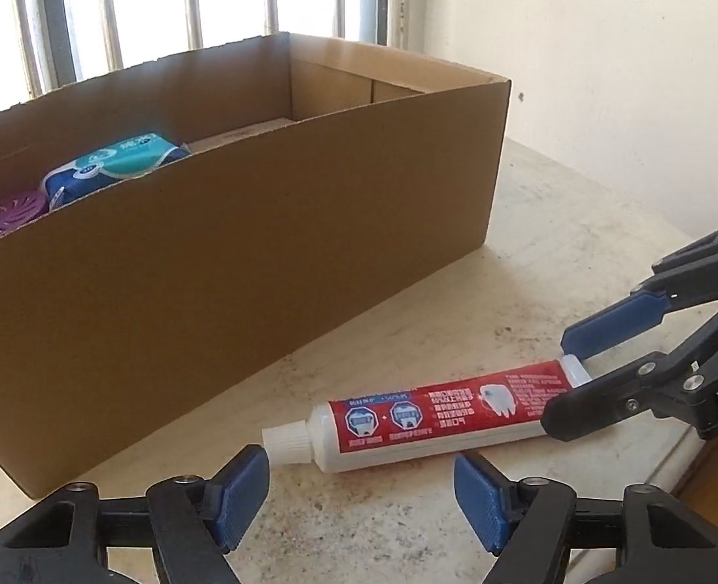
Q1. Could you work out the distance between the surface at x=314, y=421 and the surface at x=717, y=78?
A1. 66.0 centimetres

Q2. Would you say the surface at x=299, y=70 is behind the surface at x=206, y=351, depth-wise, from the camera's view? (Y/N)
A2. Y

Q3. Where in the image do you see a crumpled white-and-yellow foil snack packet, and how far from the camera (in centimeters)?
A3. I can't answer that: there isn't a crumpled white-and-yellow foil snack packet in the photo.

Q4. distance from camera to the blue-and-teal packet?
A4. 25.6 centimetres

